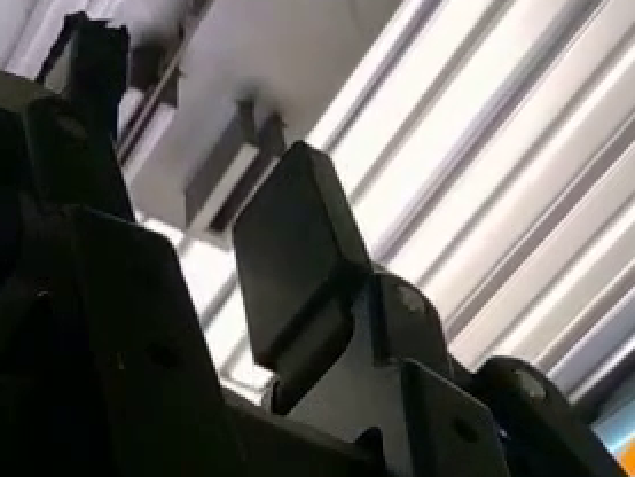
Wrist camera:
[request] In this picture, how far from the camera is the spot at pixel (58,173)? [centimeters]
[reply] 10.3
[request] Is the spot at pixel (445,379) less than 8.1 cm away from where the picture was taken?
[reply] no
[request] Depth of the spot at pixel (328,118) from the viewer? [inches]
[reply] 11.1
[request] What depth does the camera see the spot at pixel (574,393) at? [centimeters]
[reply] 36.2
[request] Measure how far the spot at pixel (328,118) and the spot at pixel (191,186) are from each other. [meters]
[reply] 0.047
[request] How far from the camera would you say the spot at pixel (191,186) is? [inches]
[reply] 10.8
